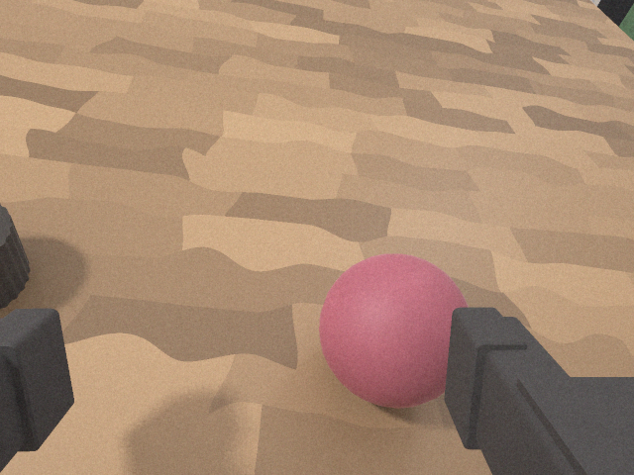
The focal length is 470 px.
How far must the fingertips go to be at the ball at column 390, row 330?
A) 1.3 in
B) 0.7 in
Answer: A
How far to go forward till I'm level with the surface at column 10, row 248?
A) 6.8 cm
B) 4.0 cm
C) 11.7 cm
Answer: B
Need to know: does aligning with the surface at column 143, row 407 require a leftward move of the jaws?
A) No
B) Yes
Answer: B
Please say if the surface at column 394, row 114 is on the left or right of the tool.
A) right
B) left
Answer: A
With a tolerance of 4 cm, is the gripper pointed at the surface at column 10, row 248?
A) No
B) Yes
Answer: A
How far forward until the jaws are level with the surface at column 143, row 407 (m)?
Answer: 0.021 m
